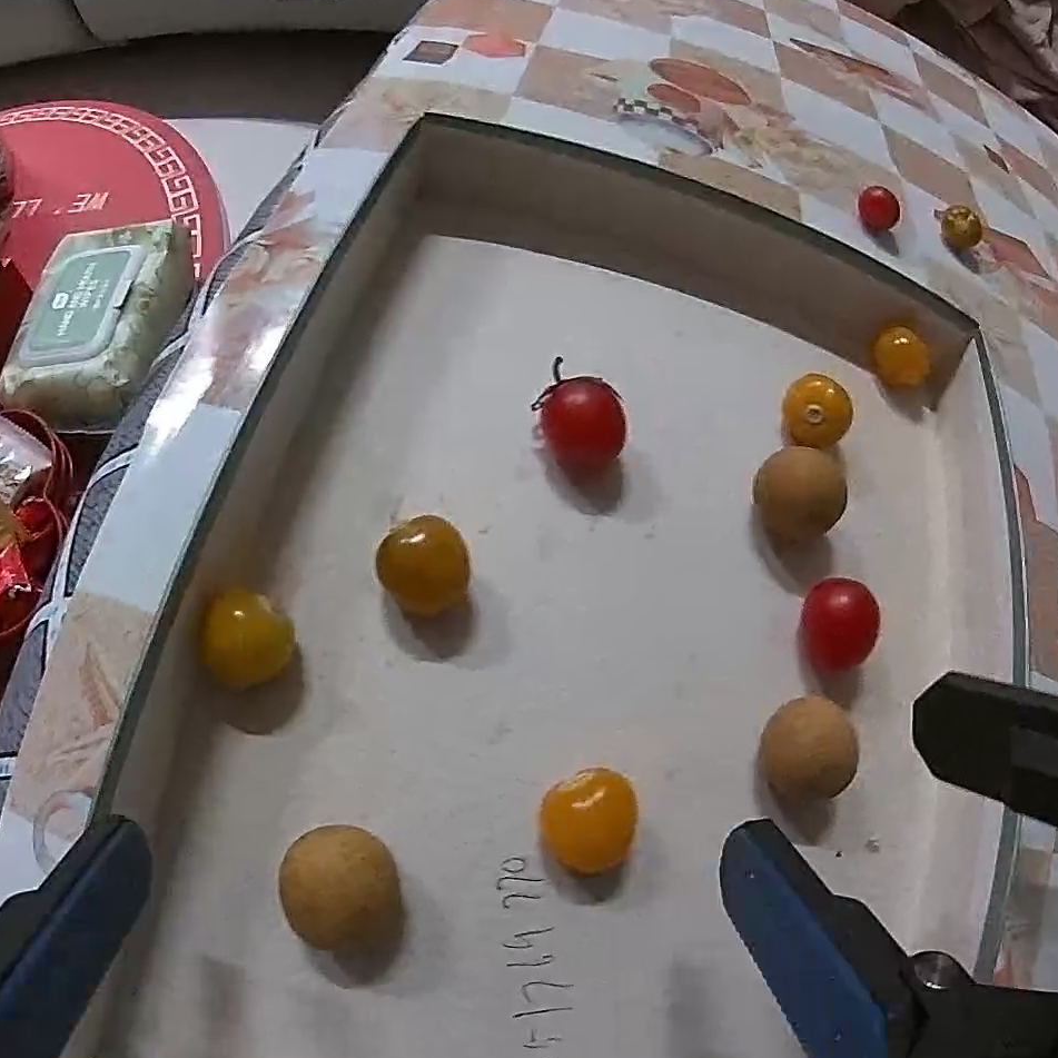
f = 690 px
the stemmed red cherry tomato @ <582, 407> distance from lens: 0.16 m
estimated 3D distance, the rough tan round fruit @ <335, 880> to the stemmed red cherry tomato @ <582, 407>: 0.12 m
